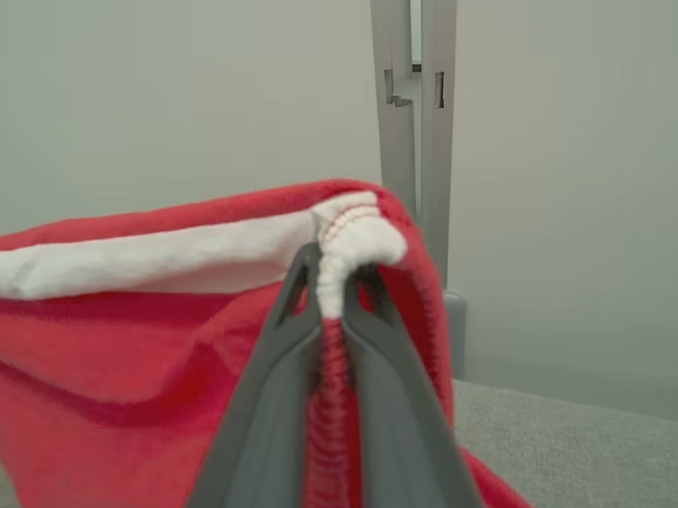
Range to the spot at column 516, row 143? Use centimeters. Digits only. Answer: 44.9
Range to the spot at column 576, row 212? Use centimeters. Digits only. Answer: 46.6
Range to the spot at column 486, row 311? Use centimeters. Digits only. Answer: 56.2
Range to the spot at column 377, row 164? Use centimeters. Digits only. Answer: 51.7
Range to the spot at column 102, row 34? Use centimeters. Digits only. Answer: 53.7
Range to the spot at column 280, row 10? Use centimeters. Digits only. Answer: 45.9
